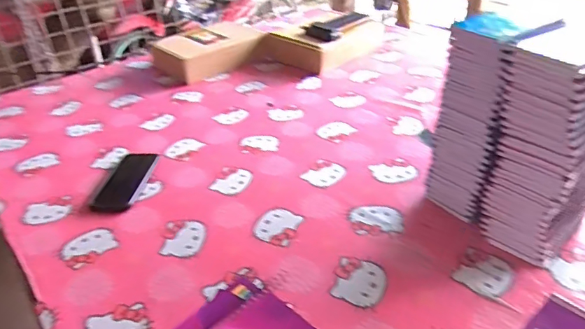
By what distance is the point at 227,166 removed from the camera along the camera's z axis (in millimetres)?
874

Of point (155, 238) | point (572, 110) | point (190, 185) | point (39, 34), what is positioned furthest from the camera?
point (39, 34)

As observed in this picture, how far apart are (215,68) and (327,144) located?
48.8 centimetres

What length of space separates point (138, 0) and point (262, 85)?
0.593 meters

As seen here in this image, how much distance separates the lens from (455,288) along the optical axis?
605 mm

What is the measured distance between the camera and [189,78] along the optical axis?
122.0 centimetres

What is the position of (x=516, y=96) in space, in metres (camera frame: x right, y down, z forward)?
(0.272, -0.082, 0.564)

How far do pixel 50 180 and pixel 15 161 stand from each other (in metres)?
0.128

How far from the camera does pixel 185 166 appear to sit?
2.886 feet

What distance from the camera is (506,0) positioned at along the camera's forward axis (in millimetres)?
1527

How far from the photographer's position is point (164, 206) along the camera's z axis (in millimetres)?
785

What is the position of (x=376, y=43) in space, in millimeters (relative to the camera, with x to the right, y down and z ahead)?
(242, -349, 1336)

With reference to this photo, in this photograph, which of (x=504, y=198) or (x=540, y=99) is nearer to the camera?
(x=540, y=99)

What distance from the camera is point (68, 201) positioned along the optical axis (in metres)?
0.799

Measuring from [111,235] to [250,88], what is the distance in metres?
0.564

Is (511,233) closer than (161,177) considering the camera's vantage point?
Yes

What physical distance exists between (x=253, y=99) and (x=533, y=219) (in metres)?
0.693

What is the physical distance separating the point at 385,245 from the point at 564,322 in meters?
0.306

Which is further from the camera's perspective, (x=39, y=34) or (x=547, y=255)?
(x=39, y=34)

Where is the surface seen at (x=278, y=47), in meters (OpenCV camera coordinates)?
(-0.042, -0.337, 1.345)

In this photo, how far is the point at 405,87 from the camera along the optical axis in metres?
1.124

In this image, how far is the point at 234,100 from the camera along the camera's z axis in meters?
1.120

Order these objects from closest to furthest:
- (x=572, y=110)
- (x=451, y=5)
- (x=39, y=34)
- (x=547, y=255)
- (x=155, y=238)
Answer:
(x=572, y=110), (x=547, y=255), (x=155, y=238), (x=39, y=34), (x=451, y=5)
